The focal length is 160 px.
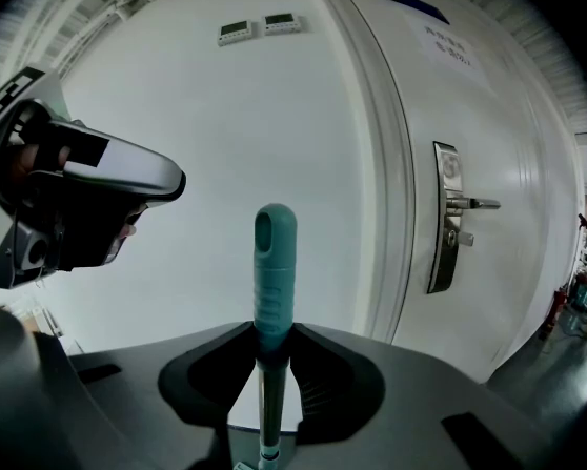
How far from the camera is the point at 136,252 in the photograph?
0.27 m

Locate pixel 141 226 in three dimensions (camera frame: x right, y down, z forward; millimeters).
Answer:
(-339, -21, 265)

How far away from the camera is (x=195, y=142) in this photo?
24.3 centimetres

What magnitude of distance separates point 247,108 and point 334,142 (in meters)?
0.17

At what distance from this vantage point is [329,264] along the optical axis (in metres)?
0.29

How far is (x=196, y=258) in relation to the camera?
27.9 cm

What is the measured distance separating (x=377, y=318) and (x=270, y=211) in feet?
1.11

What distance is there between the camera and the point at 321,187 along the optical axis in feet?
0.88

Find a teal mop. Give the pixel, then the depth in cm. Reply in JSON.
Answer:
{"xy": [275, 274], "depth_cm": 8.6}

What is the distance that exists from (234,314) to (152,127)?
0.45 meters

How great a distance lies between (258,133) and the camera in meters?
0.25

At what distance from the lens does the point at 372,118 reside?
0.730 feet

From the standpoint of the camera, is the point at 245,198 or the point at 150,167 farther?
the point at 245,198

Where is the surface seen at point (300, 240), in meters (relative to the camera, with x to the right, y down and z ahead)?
(0.012, 0.009, 0.283)

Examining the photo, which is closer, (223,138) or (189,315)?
(223,138)

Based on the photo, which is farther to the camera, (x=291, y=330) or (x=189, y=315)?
(x=189, y=315)

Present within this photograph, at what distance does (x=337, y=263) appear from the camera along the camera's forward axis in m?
0.29

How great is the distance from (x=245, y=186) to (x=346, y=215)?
0.607 feet
